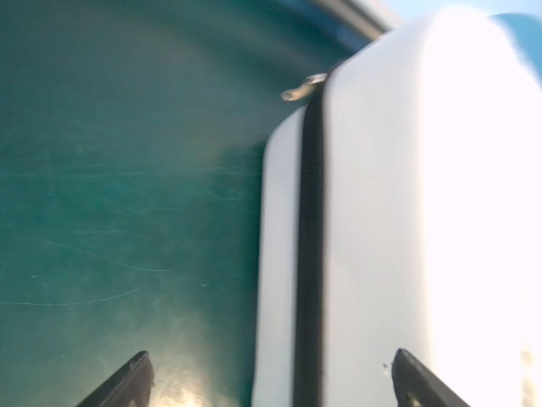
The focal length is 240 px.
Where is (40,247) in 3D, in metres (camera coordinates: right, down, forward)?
(-0.176, 0.031, 0.183)

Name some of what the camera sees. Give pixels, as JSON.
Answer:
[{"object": "luggage", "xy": [416, 208]}]

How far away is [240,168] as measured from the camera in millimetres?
283

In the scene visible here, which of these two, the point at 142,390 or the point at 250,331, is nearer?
the point at 142,390

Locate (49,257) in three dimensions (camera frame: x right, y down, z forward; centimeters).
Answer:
(-17.2, 3.9, 18.5)

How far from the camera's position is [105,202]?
0.208 m

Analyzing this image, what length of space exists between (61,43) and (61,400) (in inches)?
10.44

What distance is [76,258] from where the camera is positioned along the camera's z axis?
194 millimetres

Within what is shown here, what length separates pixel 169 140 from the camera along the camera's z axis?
242 mm

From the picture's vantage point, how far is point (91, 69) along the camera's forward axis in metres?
0.212

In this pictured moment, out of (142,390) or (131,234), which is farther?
(131,234)

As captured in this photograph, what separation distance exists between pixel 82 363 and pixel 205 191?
16.9 centimetres

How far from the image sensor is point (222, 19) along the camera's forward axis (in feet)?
0.942

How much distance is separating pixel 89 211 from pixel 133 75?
0.123 metres

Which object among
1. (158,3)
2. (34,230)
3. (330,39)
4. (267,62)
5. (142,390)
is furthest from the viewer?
(330,39)

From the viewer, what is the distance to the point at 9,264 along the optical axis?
0.173 m

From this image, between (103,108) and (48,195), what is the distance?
0.081 meters

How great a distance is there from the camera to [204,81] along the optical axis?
0.268m
